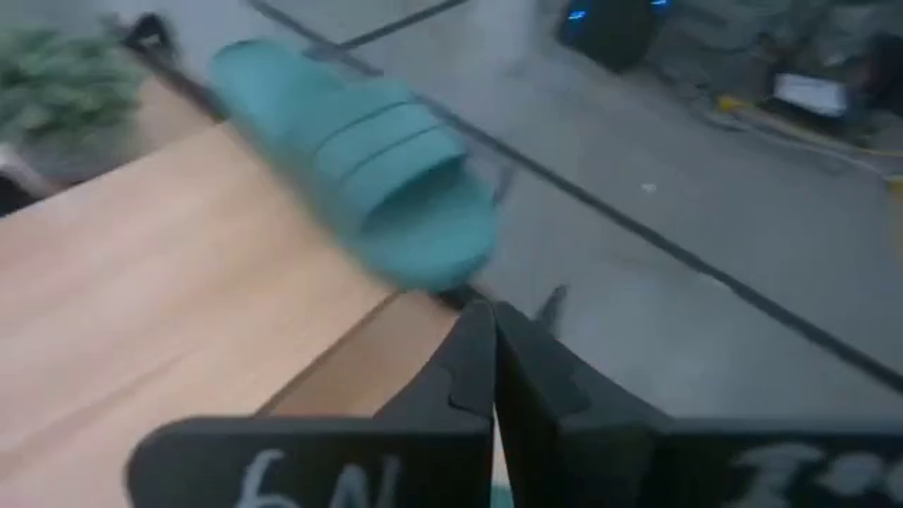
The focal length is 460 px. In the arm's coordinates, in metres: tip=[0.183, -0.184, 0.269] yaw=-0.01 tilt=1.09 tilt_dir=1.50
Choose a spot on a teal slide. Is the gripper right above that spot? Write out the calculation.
Teal slide: pixel (370, 161)
Going straight down, the gripper lands at: (430, 492)
Error right in the picture ≈ -0.047 m
Error up in the picture ≈ 0.156 m
Picture right, in the arm's axes = (cos(yaw), sin(yaw)) = (cos(-0.01), sin(-0.01)) = (1.000, -0.010)
Picture up, in the arm's axes = (-sin(yaw), cos(yaw)) = (0.010, 1.000)
Move = error right × picture right + error up × picture up = -0.047 × (1.000, -0.010) + 0.156 × (0.010, 1.000) = (-0.045, 0.156) m
Target = tip + move = (0.183, -0.184) + (-0.045, 0.156) = (0.138, -0.028) m
Distance to move = √((-0.045)² + 0.156²) = 0.162 m
Lined up (within 0.02 m)? 0.162 ≥ 0.02, so no
